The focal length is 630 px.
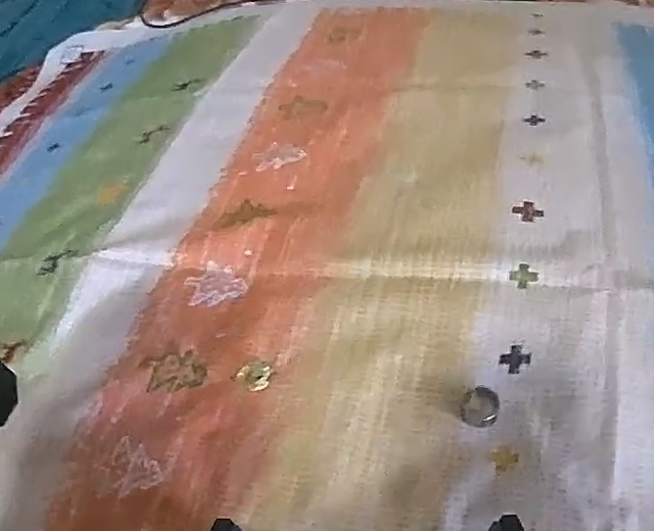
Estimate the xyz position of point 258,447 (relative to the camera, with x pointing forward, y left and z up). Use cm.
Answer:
(31.1, 3.6, -9.2)

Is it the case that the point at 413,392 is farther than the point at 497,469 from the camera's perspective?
Yes

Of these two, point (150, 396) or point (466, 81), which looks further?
point (466, 81)

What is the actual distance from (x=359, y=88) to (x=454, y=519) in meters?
0.391

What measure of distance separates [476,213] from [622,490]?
0.202m

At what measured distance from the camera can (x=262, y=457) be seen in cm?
30.6

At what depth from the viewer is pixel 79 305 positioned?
1.360 ft

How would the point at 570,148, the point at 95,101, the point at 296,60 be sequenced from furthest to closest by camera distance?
the point at 95,101 > the point at 296,60 > the point at 570,148

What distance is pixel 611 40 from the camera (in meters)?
0.551

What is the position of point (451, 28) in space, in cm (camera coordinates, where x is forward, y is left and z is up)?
(60.7, -12.1, 24.8)

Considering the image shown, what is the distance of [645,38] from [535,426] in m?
0.469

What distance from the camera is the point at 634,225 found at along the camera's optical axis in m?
0.363

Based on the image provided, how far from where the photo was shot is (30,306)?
42.9 cm

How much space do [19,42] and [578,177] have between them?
31.28 inches

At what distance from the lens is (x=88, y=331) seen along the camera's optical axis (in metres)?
0.396

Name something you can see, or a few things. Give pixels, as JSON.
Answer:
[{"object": "silver ring", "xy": [480, 405]}, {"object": "gold ring", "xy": [258, 375]}]

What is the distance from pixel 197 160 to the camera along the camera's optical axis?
51.0 centimetres

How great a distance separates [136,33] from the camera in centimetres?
79.1
